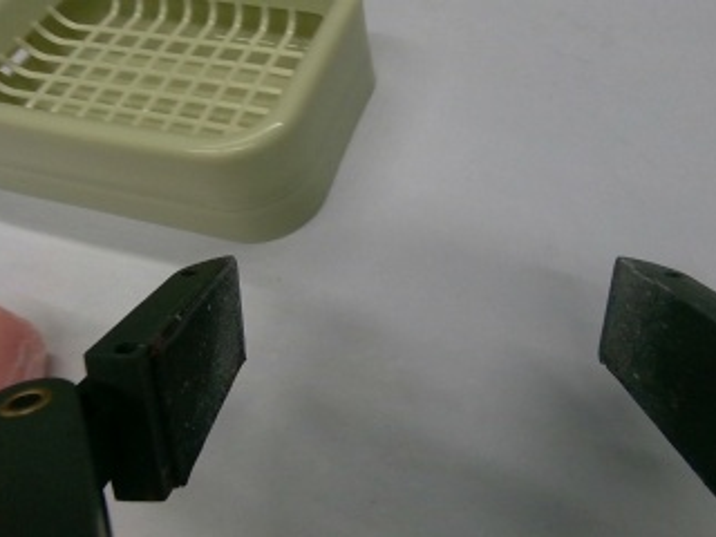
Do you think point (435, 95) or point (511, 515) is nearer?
point (511, 515)

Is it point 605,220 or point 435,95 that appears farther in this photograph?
point 435,95

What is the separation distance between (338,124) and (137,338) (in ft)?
0.312

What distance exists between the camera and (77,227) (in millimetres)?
149

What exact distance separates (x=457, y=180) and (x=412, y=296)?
4.0 centimetres

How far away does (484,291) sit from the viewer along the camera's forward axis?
0.405 feet

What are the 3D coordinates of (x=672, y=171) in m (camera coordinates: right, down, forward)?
(0.091, -0.028, 0.135)

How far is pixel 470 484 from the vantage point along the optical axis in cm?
10.2

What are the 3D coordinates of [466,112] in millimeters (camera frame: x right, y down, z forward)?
(35, -50, 155)

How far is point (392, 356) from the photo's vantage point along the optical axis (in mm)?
118

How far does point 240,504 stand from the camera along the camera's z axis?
0.347ft

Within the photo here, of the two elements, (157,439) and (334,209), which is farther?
(334,209)

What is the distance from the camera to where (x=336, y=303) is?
127 mm

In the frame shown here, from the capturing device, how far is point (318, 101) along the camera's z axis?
127 mm

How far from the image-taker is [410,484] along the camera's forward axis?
0.339ft

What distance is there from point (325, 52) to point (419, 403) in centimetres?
9.2

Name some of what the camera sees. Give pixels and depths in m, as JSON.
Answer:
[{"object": "soap dish", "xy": [166, 101], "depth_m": 0.149}]

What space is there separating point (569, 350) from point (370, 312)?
0.161 feet
